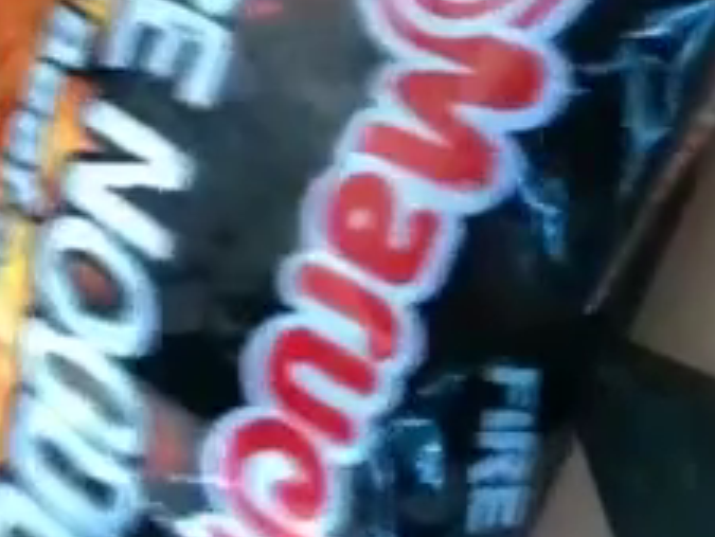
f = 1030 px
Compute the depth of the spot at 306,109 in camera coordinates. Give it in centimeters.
9.2

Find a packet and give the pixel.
567,332

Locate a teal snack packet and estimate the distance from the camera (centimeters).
not in the image

